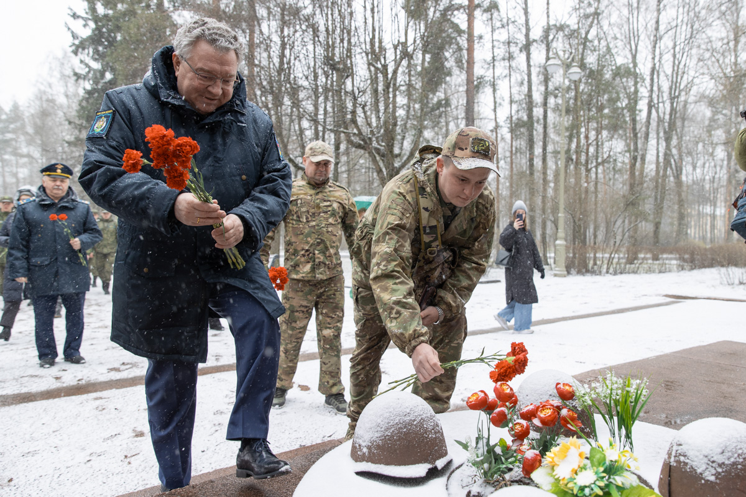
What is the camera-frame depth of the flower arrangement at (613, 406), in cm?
163.4
